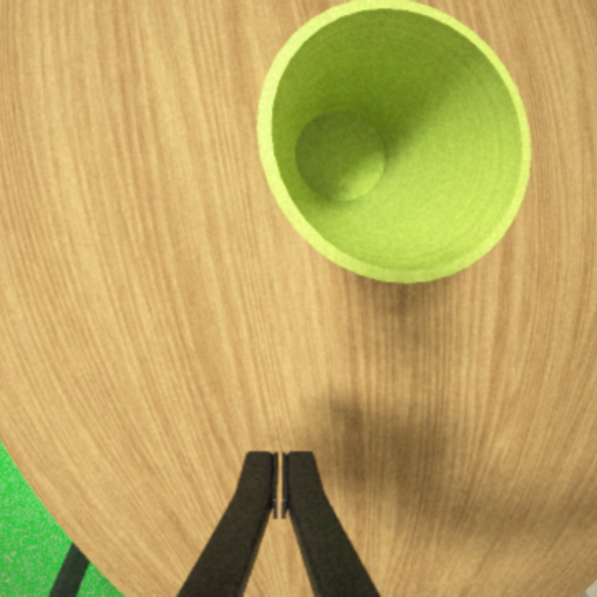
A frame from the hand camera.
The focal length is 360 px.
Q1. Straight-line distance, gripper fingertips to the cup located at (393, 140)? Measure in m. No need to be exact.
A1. Looks like 0.14 m.

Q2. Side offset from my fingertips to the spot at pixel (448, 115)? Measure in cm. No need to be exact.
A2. 6 cm to the right to line up with the spot at pixel (448, 115).

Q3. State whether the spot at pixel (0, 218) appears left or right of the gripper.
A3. That's left.

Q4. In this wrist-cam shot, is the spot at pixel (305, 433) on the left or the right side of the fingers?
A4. I'm going with right.

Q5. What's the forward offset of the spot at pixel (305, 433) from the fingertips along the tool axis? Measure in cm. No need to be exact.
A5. 10 cm more.

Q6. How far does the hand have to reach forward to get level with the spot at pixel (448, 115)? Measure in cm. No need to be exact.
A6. 3 cm in the pointing direction.

